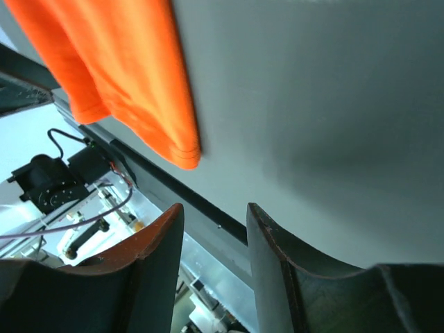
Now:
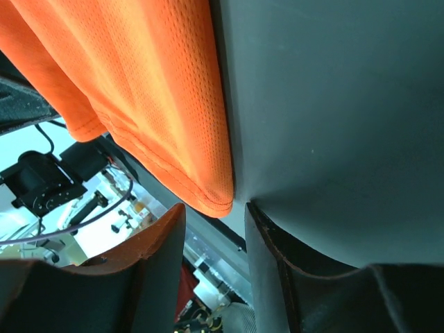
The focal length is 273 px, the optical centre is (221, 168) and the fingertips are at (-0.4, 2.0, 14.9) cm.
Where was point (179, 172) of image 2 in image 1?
[160, 132]
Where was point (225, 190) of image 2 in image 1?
[189, 138]
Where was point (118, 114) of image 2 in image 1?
[117, 90]
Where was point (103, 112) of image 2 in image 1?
[106, 92]
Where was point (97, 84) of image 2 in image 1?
[103, 64]
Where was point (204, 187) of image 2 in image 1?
[176, 139]
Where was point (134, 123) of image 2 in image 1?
[129, 96]
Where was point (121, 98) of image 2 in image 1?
[120, 73]
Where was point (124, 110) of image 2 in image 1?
[122, 86]
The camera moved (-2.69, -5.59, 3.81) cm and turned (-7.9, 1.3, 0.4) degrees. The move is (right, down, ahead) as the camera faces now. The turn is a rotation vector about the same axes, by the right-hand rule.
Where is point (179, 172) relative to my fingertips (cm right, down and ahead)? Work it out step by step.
Same point in image 1: (160, 132)
Lens distortion: small
Without the rotation = (160, 132) rotated by (7.9, -1.3, -0.4) degrees = (151, 93)
Parallax in y = 93 - 172 = -79 px
Pixels from centre = 93 - 168 = -75 px
Depth = (focal length * move down - pixels from centre * move ahead) / parallax = (273 * (-5.59) - (-75) * 3.81) / (-79) = (-1526.07 - (-285.75)) / (-79) = -1240.32 / (-79) = 15.7 cm
Right of the camera = (x - centre x) * depth / focal length = (179 - 221) * 15.7 / 273 = -2.4 cm
Down from the camera = (y - centre y) * depth / focal length = (172 - 168) * 15.7 / 273 = 0.2 cm
Offset = (right, down, depth) - fingertips = (-2.4, 0.2, 15.7) - (-0.4, 2.0, 14.9) = (-2.0, -1.8, 0.8) cm
Would the fingertips close on that exact spot? no
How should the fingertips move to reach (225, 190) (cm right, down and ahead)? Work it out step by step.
Same point in image 1: (189, 138)
Lens distortion: small
Without the rotation = (189, 138) rotated by (7.9, -1.3, -0.4) degrees = (181, 99)
Parallax in y = 99 - 190 = -91 px
Pixels from centre = 99 - 168 = -69 px
Depth = (focal length * move down - pixels from centre * move ahead) / parallax = (273 * (-5.59) - (-69) * 3.81) / (-91) = (-1526.07 - (-262.89)) / (-91) = -1263.18 / (-91) = 13.9 cm
Right of the camera = (x - centre x) * depth / focal length = (225 - 221) * 13.9 / 273 = 0.2 cm
Down from the camera = (y - centre y) * depth / focal length = (190 - 168) * 13.9 / 273 = 1.1 cm
Offset = (right, down, depth) - fingertips = (0.2, 1.1, 13.9) - (-0.4, 2.0, 14.9) = (0.6, -0.9, -1.0) cm
Would the fingertips close on that exact spot? maybe
